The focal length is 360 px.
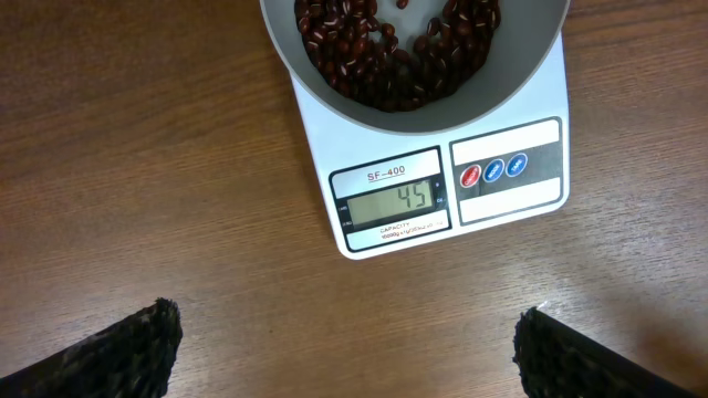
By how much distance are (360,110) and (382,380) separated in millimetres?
207

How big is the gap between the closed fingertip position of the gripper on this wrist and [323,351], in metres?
0.189

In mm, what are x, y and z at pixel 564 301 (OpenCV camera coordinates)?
(156, 76, 265)

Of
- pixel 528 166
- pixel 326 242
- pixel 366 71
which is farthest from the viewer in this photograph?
pixel 326 242

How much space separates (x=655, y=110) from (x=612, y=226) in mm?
82

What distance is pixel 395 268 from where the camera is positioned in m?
0.252

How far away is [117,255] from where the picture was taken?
0.241 metres

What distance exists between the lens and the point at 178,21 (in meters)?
0.210

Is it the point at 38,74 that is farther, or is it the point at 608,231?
the point at 608,231

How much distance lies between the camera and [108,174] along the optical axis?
0.749 ft

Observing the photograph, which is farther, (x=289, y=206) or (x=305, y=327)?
(x=305, y=327)

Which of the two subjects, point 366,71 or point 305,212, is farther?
point 305,212

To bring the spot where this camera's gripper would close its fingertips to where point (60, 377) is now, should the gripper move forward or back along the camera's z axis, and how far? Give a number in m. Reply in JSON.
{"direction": "back", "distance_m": 0.035}

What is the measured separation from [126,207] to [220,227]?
6.2 centimetres

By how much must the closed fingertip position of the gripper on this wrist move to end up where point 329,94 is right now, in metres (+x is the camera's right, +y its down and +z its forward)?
(-0.011, -0.084, 0.076)

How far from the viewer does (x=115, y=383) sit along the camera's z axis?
0.250ft

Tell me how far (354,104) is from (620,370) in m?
0.158

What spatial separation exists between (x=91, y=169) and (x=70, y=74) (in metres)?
0.058

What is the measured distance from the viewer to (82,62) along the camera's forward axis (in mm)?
213

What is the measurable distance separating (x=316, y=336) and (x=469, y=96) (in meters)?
0.193

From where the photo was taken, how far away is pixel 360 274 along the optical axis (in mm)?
252

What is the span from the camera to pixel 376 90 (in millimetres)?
200

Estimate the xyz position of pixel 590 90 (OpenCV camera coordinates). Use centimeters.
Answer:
(15.2, -7.1, 23.0)

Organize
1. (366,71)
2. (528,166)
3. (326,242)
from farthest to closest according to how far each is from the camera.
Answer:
(326,242) > (528,166) > (366,71)

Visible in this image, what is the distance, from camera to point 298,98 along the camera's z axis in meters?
0.201

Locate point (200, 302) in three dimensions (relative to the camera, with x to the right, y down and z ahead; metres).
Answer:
(-0.109, 0.072, 0.252)

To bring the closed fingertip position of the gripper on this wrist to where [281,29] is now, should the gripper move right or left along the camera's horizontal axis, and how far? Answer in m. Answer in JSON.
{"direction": "left", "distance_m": 0.031}
